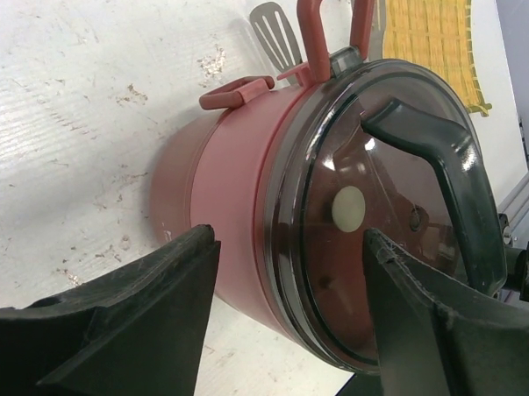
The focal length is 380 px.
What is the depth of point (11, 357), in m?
0.05
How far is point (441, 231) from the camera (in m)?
0.18
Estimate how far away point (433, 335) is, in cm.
6.5
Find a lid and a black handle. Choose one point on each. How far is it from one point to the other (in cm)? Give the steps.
Lid: pixel (378, 167), depth ≈ 16.3 cm
Black handle: pixel (418, 132), depth ≈ 14.3 cm
Difference across the image ≈ 1.6 cm
Depth difference = 16.3 − 14.3 = 2.0 cm
Distance = √(difference across the image² + depth difference²) = √(1.6² + 2.0²) = 2.6 cm
